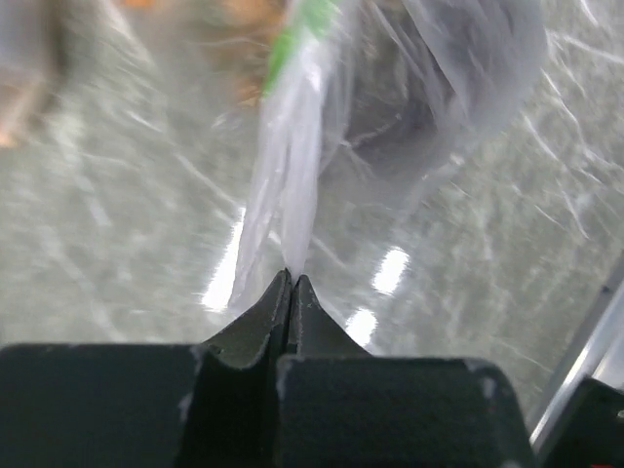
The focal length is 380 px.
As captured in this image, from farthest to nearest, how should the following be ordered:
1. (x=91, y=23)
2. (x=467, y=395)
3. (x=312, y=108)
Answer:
(x=91, y=23) → (x=312, y=108) → (x=467, y=395)

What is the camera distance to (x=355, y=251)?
11.46 inches

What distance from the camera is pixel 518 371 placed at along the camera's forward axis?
301mm

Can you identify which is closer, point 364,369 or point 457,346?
point 364,369

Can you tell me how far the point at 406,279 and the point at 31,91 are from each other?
290 mm

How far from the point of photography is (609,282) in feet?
0.958

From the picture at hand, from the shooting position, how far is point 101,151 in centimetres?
28.5

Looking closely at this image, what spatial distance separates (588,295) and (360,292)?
7.01 inches

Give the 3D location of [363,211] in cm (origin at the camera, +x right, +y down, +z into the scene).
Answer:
(3.9, -1.9, 28.8)

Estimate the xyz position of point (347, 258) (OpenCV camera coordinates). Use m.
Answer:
(0.028, 0.017, 0.292)

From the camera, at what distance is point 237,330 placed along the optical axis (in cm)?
9.0

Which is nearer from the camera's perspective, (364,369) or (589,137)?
(364,369)

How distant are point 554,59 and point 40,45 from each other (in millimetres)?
348

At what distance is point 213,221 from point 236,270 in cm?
4.1

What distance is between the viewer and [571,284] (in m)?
0.293

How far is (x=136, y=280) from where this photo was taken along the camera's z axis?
0.295m

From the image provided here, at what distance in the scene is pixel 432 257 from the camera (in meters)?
0.291

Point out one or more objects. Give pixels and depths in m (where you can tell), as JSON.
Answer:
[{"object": "bag", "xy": [448, 88], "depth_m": 0.268}, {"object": "stretched clear handle", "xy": [289, 185]}]
